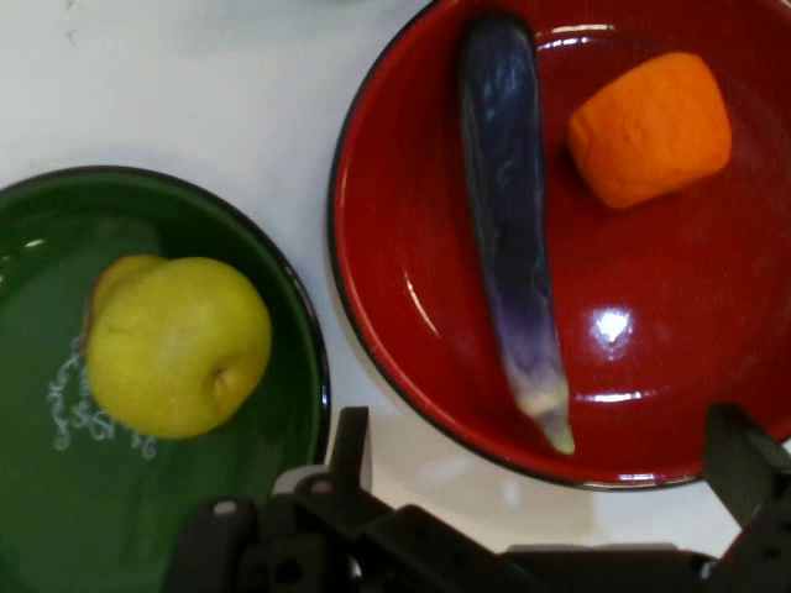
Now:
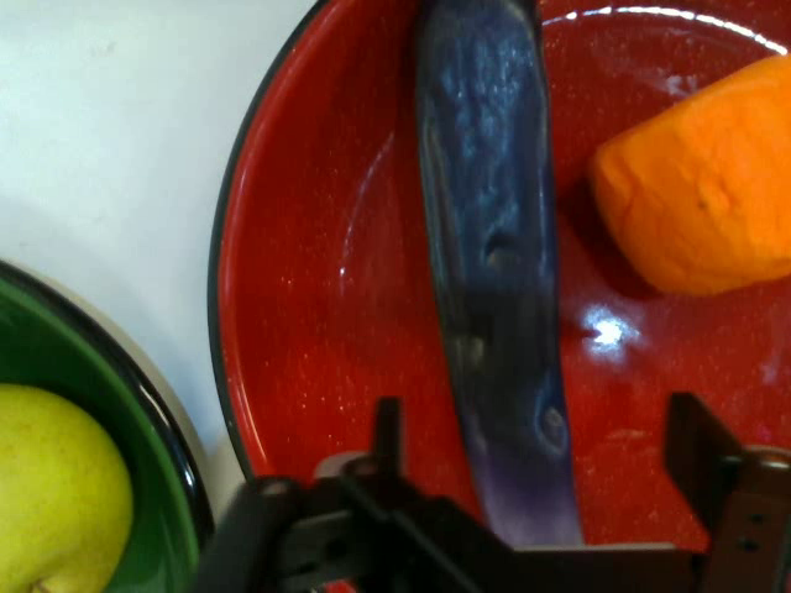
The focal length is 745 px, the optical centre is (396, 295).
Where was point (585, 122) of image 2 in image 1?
[565, 107]
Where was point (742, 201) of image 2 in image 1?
[649, 134]
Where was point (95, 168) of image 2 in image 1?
[245, 137]
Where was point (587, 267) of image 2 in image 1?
[567, 199]
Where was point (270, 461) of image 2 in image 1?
[365, 304]
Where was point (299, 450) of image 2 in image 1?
[381, 305]
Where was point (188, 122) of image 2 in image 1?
[306, 108]
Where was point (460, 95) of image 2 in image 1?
[485, 80]
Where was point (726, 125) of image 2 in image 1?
[639, 90]
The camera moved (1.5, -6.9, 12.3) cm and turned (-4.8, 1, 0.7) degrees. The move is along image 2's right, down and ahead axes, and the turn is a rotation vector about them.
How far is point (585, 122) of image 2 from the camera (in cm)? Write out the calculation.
Match in image 1: (565, 107)
Lens distortion: small
With the camera's turn undone = (565, 107) rotated by (4.8, -1, -0.7) degrees = (553, 38)
Parallax in y = 38 - 122 = -84 px
Pixels from centre = 38 - 295 = -257 px
Depth = (focal length * move down - pixels from centre * move ahead) / parallax = (745 * (-6.9) - (-257) * 12.3) / (-84) = (-5140.5 - (-3161.1)) / (-84) = -1979.4 / (-84) = 23.6 cm
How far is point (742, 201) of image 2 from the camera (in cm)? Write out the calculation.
Match in image 1: (649, 134)
Lens distortion: small
With the camera's turn undone = (649, 134) rotated by (4.8, -1, -0.7) degrees = (638, 65)
Parallax in y = 65 - 201 = -136 px
Pixels from centre = 65 - 295 = -230 px
Depth = (focal length * move down - pixels from centre * move ahead) / parallax = (745 * (-6.9) - (-230) * 12.3) / (-136) = (-5140.5 - (-2829)) / (-136) = -2311.5 / (-136) = 17.0 cm
